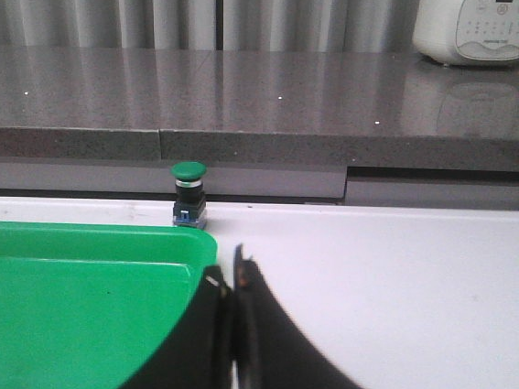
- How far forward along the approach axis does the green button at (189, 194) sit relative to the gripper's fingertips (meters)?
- 0.341 meters.
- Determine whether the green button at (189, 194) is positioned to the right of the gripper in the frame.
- No.
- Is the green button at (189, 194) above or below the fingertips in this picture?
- Above.
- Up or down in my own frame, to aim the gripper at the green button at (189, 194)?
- Down.
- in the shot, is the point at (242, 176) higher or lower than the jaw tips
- Higher.
